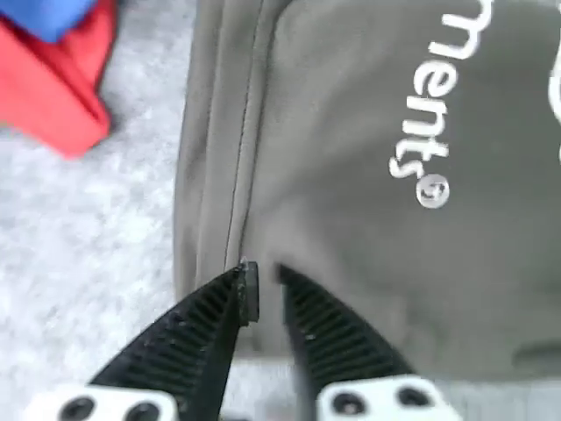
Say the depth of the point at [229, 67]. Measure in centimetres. 13.7 cm
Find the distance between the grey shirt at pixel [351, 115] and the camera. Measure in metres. 0.145 m
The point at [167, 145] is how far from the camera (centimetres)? 15.1 cm
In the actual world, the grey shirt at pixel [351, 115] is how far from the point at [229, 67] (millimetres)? 47 mm
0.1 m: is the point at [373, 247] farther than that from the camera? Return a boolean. true
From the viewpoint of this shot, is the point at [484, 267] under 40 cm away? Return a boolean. true
